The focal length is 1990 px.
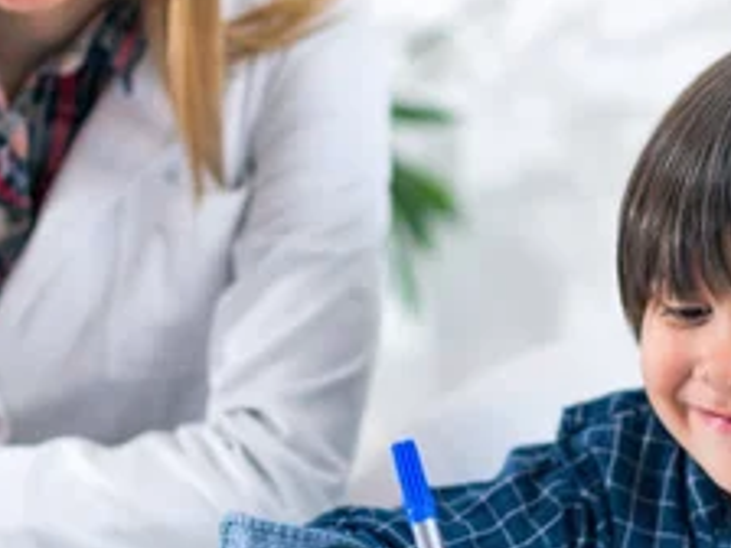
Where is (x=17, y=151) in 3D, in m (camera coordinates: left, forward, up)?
(0.24, 1.38, 0.08)

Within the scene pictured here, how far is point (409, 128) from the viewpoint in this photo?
2.36 m

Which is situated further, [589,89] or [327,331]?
[589,89]

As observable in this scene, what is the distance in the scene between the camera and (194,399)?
1.41 m

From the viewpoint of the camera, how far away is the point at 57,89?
1.38 m

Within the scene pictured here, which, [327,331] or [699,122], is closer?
[699,122]

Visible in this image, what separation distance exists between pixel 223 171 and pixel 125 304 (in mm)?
115

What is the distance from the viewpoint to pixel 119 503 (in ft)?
3.90

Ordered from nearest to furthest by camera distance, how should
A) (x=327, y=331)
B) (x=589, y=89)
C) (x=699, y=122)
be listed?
(x=699, y=122)
(x=327, y=331)
(x=589, y=89)

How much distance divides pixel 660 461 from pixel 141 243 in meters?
0.41

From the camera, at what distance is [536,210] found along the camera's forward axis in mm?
2348

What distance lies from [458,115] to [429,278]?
0.22 m

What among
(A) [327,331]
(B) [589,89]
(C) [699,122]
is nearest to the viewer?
(C) [699,122]

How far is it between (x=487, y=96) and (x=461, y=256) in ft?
0.66

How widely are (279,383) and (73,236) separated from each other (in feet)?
0.59

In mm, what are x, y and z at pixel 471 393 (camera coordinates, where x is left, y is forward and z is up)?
(-71, 1332, -80)

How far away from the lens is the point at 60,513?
3.88 feet

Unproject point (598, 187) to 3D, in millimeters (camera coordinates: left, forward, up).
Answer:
(-271, 2302, 100)

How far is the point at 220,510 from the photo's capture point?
3.97 feet

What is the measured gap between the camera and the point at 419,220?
232cm

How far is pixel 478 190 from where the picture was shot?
237cm

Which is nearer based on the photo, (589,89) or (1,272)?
(1,272)

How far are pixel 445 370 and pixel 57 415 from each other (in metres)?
1.11
